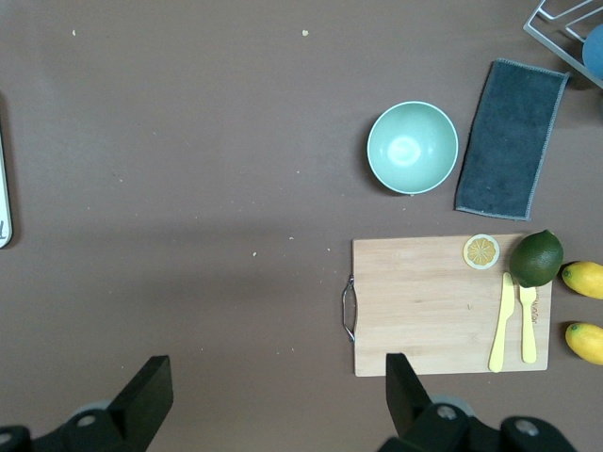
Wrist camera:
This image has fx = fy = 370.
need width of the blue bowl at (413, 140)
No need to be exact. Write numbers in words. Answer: one hundred thirty millimetres
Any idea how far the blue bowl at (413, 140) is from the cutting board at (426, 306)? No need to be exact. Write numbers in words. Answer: two hundred seventy millimetres
